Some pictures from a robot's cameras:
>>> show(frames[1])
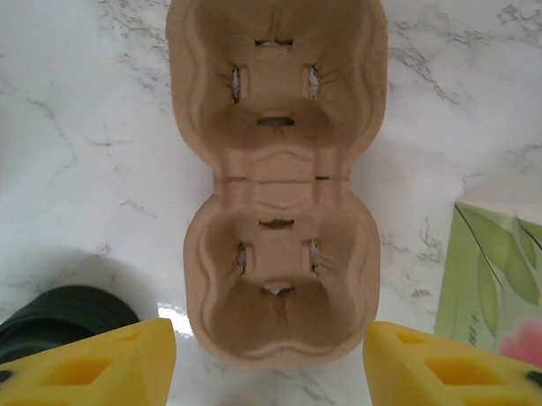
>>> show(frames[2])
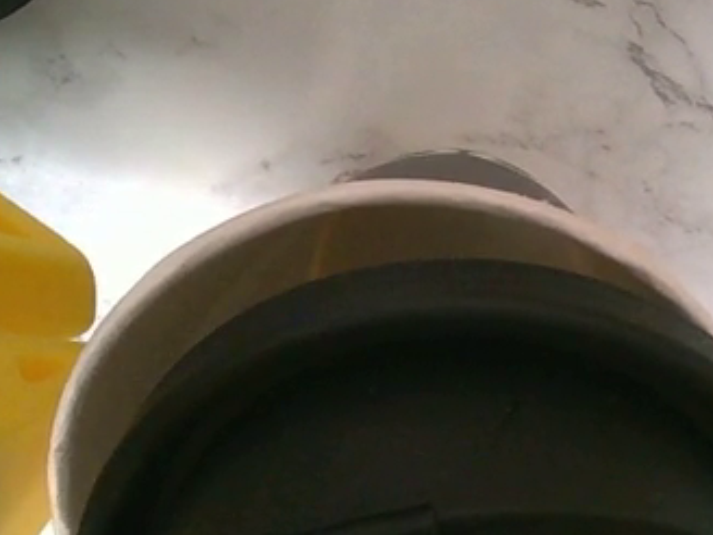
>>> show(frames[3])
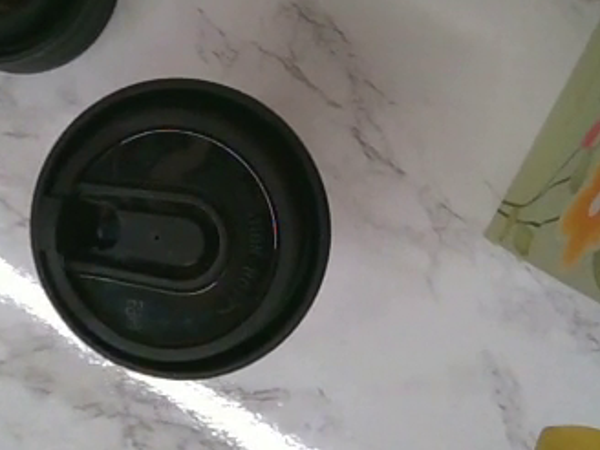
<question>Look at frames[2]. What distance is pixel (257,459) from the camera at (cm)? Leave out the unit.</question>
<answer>8</answer>
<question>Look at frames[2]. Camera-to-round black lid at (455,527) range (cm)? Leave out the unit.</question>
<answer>7</answer>
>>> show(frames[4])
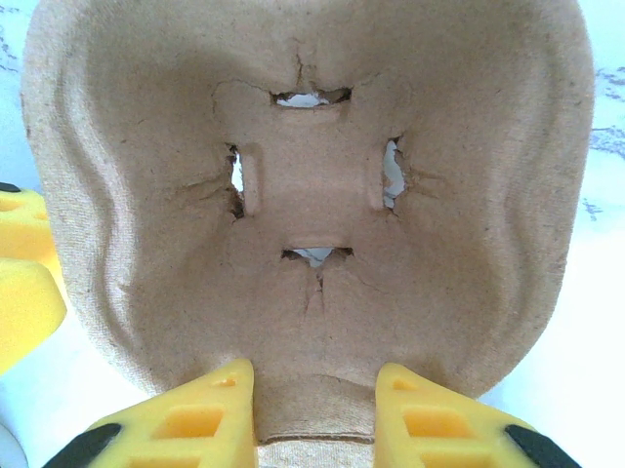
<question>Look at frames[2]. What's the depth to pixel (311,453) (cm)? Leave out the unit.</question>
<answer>8</answer>
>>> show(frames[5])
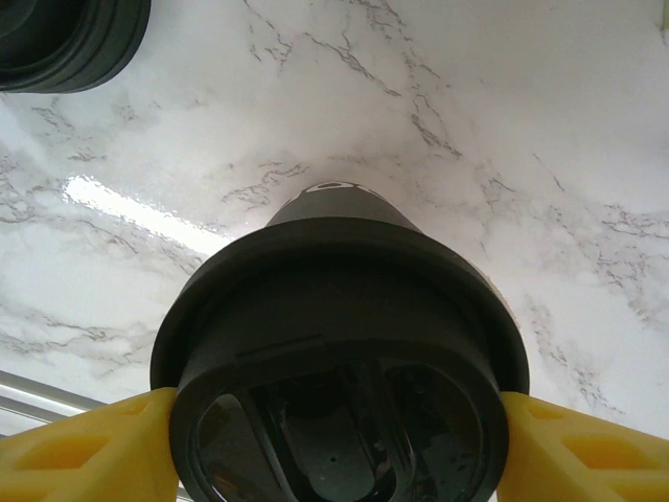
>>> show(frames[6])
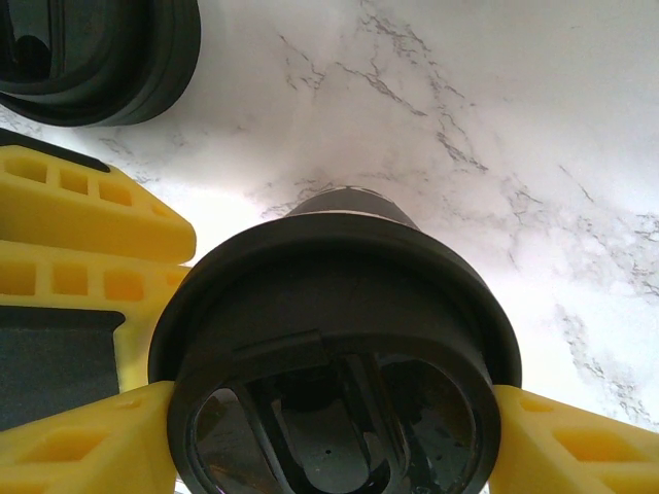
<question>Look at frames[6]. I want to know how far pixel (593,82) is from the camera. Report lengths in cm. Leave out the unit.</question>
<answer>18</answer>
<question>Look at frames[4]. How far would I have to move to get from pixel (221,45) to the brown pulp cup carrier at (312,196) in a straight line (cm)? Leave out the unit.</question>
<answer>5</answer>
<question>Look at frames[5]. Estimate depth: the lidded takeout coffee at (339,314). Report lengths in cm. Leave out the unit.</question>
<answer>7</answer>
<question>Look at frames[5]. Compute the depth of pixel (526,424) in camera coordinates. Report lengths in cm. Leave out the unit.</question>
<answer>7</answer>
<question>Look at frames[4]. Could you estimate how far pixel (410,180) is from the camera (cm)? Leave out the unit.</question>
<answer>10</answer>
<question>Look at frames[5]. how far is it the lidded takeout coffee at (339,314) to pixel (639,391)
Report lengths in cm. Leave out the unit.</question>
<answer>26</answer>
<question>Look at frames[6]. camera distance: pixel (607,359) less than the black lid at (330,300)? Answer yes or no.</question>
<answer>no</answer>
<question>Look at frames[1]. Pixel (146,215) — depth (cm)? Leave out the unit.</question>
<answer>23</answer>
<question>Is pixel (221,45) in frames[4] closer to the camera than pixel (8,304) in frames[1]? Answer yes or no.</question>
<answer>yes</answer>
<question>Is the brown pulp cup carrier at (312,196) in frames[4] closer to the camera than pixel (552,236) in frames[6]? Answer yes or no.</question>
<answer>yes</answer>
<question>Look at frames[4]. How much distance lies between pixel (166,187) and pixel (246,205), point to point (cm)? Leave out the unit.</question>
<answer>3</answer>
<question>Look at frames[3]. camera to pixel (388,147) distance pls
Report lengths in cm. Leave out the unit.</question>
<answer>31</answer>
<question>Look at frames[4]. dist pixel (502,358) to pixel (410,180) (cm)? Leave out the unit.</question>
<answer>5</answer>
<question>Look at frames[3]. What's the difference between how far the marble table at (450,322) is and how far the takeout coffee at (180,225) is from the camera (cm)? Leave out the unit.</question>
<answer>13</answer>
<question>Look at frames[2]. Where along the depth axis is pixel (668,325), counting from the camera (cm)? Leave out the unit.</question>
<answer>8</answer>
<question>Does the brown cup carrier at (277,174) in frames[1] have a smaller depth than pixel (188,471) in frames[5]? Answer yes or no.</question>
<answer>no</answer>
